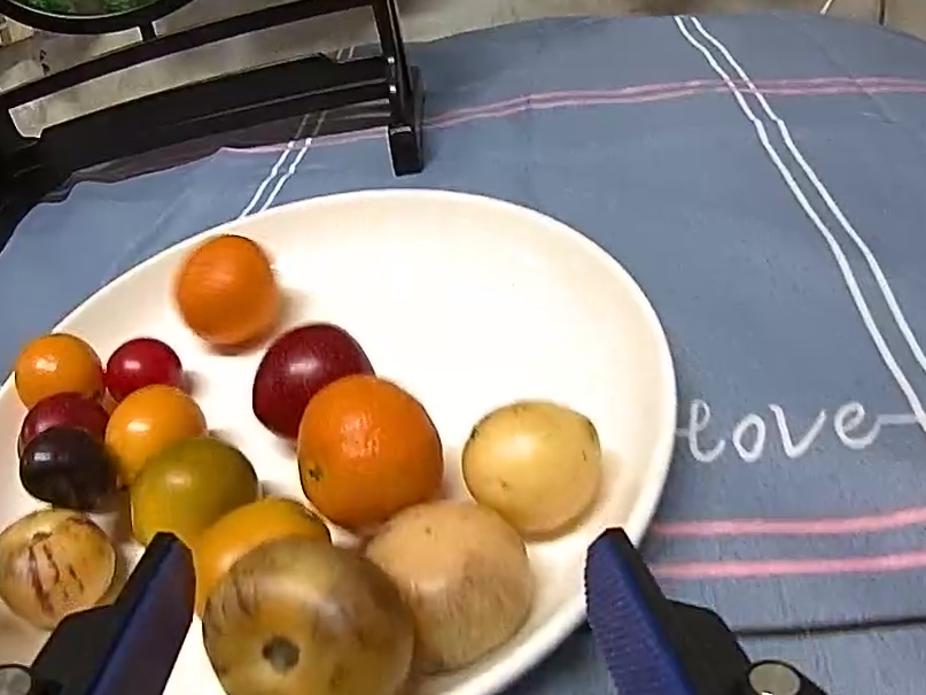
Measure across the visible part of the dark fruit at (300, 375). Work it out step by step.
True span ≈ 3.9 cm
Edge pixels: (255, 414), (348, 334)
Span in pixels = √((348 − 255)² + (414 − 334)²) = 123 px
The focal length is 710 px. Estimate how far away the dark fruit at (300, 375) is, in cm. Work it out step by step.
Distance from the camera = focal length × true span / span in pixels = 710 × 3.9 / 123 = 22.5 cm
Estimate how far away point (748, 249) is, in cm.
26.9
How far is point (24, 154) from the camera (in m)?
0.506
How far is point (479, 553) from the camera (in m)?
0.158
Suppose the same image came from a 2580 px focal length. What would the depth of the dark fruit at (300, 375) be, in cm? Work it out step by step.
Distance from the camera = focal length × true span / span in pixels = 2580 × 3.9 / 123 = 81.8 cm
